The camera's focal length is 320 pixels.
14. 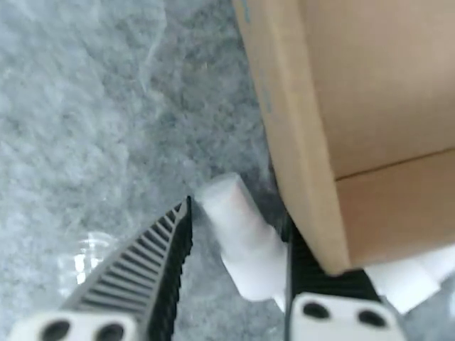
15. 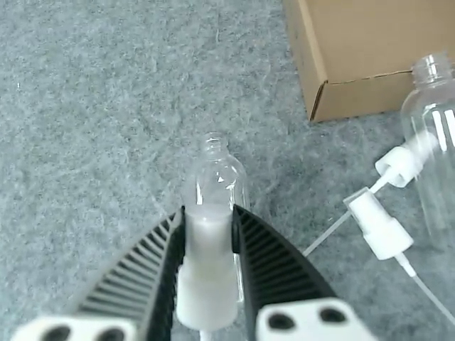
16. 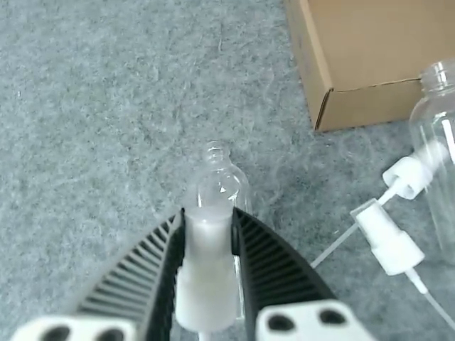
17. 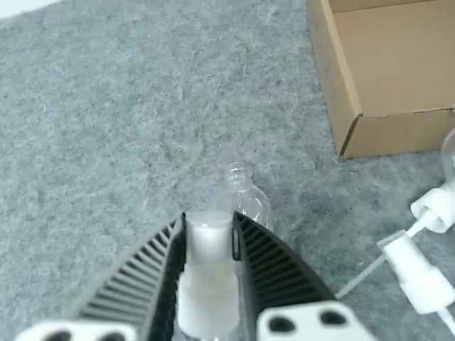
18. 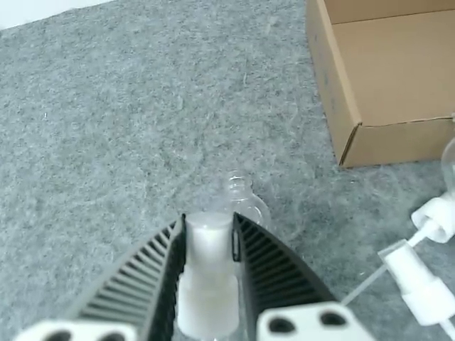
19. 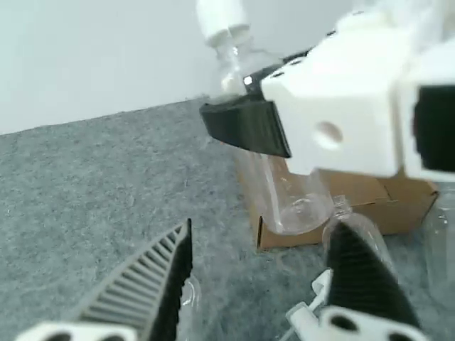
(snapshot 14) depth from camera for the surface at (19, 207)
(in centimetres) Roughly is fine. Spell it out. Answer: thirteen centimetres
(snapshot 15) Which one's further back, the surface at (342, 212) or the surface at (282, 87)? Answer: the surface at (282, 87)
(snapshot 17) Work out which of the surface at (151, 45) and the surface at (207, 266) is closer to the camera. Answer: the surface at (207, 266)
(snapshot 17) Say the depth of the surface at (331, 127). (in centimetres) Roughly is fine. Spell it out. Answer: twenty-seven centimetres
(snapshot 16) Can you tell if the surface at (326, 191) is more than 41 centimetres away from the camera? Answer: no
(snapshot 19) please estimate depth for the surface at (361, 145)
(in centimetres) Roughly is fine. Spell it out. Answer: nine centimetres
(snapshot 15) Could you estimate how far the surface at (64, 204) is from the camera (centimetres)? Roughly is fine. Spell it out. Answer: twenty-three centimetres
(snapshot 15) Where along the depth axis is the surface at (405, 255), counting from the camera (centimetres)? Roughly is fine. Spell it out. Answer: nineteen centimetres
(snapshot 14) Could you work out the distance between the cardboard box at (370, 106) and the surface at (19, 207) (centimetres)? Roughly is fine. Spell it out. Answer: fourteen centimetres
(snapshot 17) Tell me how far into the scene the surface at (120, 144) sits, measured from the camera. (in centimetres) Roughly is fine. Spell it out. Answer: twenty-nine centimetres
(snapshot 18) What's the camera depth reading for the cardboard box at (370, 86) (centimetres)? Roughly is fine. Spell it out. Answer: twenty-nine centimetres
